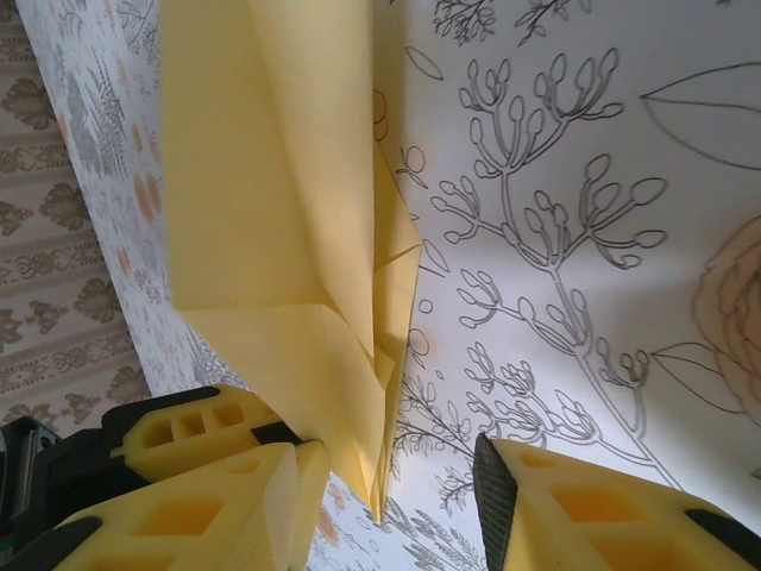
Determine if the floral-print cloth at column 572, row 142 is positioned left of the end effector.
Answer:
no
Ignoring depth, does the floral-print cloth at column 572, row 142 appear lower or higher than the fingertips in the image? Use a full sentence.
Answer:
The floral-print cloth at column 572, row 142 is higher in the image.
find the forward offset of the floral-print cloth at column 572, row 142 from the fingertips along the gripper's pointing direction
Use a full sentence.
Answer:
Depth-wise, along the approach, the floral-print cloth at column 572, row 142 lies in front of the fingers by 2.1 cm.
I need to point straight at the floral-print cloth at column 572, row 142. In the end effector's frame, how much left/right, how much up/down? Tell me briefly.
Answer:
The gripper should go 3.5 cm right and 5.9 cm up.
